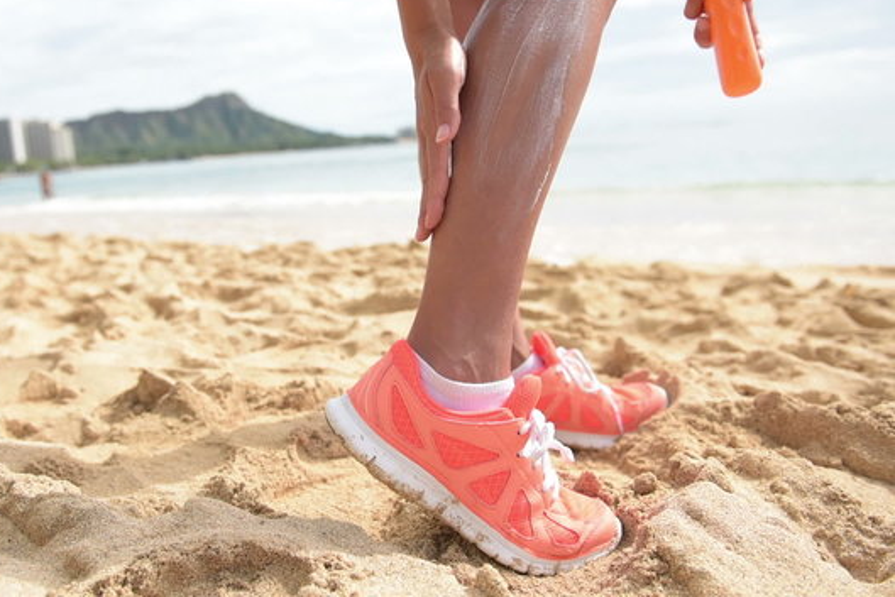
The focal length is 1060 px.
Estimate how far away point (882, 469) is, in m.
0.94
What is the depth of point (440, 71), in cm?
82.5
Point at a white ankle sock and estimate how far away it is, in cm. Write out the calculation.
Location: (464, 391)
Opposite edges: (422, 381), (506, 399)
Span in the image = sqrt((506 - 422)**2 + (399 - 381)**2) = 86 px
True span ~ 6.8 cm
Distance from the camera = focal length * true span / span in the image = 1060 * 6.8 / 86 = 83.8 cm
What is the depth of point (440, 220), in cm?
83.0
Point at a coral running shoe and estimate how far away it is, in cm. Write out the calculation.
Location: (472, 467)
Opposite edges: (351, 389), (608, 552)
Span in the image = sqrt((608 - 351)**2 + (552 - 389)**2) = 304 px
True span ~ 23.6 cm
Distance from the camera = focal length * true span / span in the image = 1060 * 23.6 / 304 = 82.3 cm
